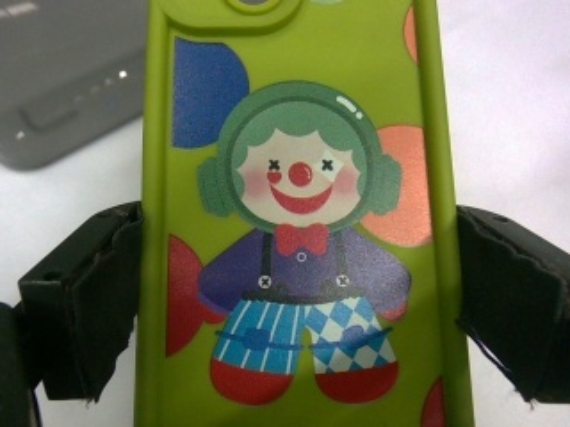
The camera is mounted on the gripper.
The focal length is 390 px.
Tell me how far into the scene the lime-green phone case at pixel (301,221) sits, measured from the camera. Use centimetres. 9 centimetres
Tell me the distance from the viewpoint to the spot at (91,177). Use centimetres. 17 centimetres
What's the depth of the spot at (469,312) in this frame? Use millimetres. 83 millimetres
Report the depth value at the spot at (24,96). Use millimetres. 156 millimetres
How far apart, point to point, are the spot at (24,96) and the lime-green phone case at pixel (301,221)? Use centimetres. 14 centimetres
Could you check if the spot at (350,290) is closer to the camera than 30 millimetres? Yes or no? No
